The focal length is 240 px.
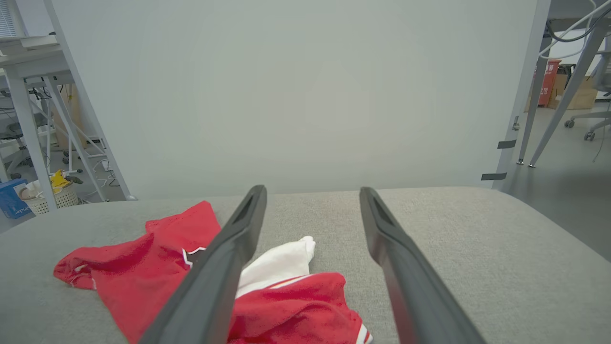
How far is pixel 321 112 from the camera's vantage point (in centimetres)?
62.4

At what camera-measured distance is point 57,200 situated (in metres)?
1.17

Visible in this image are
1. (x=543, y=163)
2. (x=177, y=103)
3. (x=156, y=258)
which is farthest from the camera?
(x=543, y=163)

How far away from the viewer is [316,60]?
57.1 cm

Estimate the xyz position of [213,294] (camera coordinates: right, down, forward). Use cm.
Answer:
(-2.5, 3.3, 6.2)

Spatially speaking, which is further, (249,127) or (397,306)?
(249,127)

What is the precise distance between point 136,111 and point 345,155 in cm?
63.5

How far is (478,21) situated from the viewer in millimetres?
496

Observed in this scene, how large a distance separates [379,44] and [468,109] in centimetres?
27.8

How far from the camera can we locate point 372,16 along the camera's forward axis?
1.697 ft

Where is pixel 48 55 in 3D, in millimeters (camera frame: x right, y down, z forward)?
(-911, -412, 776)

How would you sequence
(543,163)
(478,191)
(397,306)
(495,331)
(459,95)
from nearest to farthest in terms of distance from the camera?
(397,306) → (495,331) → (478,191) → (459,95) → (543,163)

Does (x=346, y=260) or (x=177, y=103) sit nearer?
(x=346, y=260)

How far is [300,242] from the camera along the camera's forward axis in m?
0.27

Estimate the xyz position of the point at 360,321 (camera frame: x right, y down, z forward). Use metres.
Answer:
(0.052, 0.139, 0.214)

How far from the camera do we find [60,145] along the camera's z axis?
7.366ft

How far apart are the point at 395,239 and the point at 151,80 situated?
2.548ft

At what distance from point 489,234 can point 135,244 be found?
0.48 meters

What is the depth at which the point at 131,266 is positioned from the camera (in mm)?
290

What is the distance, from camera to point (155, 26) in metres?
0.58

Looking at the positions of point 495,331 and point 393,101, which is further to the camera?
point 393,101

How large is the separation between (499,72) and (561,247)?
0.43 meters

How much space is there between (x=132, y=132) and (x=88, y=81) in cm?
18.5
